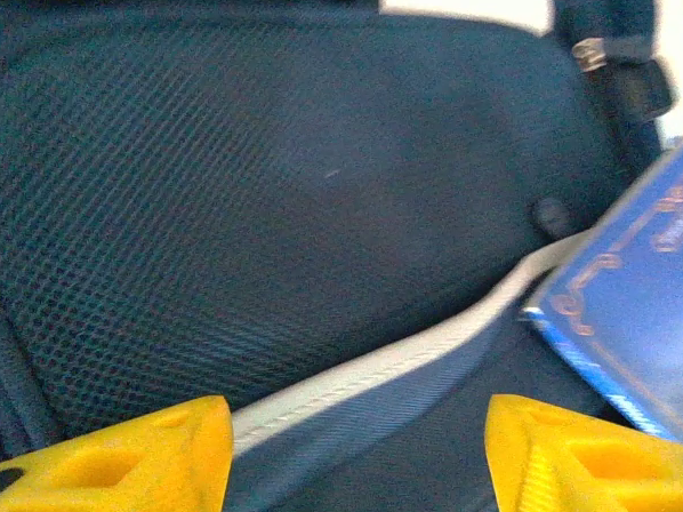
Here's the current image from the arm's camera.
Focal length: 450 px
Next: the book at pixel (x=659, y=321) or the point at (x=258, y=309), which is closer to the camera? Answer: point at (x=258, y=309)
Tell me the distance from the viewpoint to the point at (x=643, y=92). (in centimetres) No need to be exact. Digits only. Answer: 23
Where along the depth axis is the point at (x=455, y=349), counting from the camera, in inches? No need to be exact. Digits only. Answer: 5
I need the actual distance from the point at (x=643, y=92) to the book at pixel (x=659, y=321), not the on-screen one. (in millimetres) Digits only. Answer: 135
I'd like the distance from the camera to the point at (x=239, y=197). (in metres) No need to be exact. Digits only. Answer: 0.11
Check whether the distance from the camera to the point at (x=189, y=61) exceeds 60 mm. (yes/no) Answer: Yes
